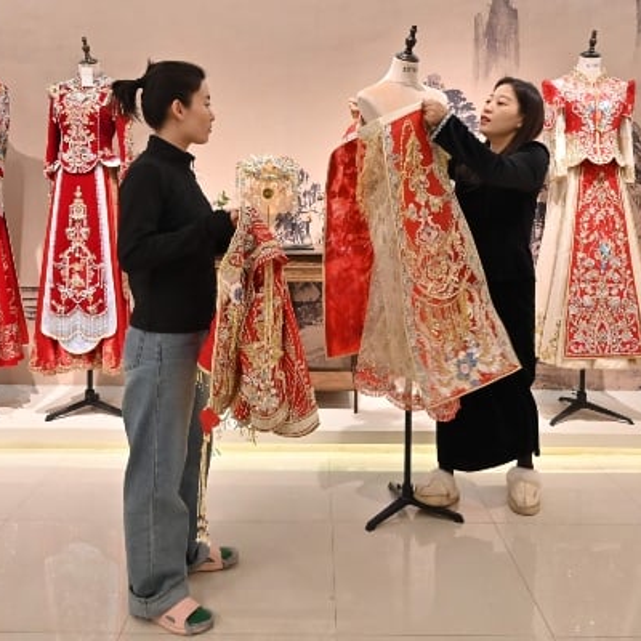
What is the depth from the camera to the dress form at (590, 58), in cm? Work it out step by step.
Edges: (597, 31), (576, 73)
True size across the line of sight: about 23.6 cm
Size in the image = sqrt((597 - 576)^2 + (73 - 31)^2) = 47 px
Focal length: about 800 px
Distance from the camera = focal length * true size / size in the image = 800 * 23.6 / 47 = 401.7 cm
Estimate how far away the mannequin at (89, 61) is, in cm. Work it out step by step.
Edges: (85, 36), (87, 87)
True size across the line of sight: about 25.8 cm
Size in the image = sqrt((87 - 85)^2 + (87 - 36)^2) = 51 px
Distance from the camera = focal length * true size / size in the image = 800 * 25.8 / 51 = 404.7 cm
